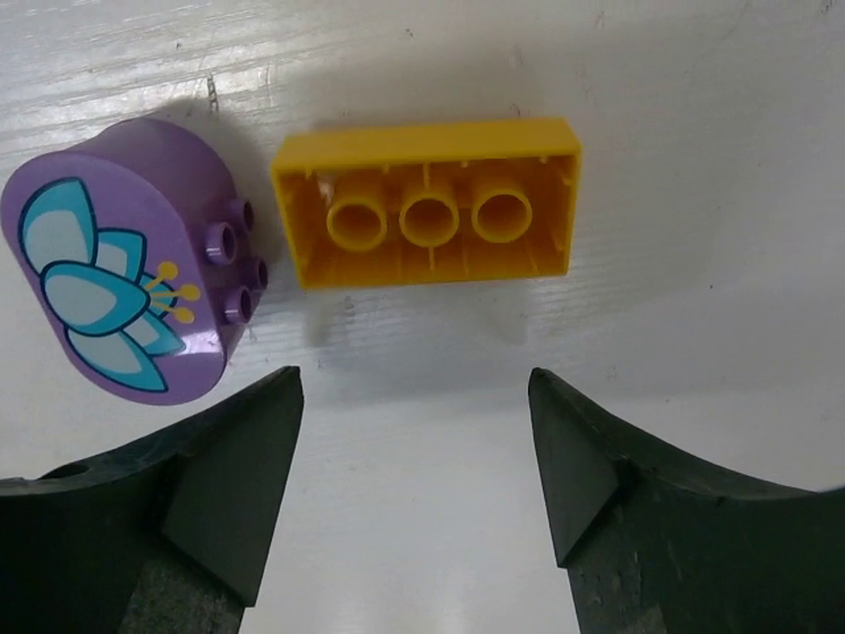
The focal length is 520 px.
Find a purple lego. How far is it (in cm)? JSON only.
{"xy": [127, 225], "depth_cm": 10.5}
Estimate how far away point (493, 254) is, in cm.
12.6
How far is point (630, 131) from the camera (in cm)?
12.9
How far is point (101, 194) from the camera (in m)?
0.102
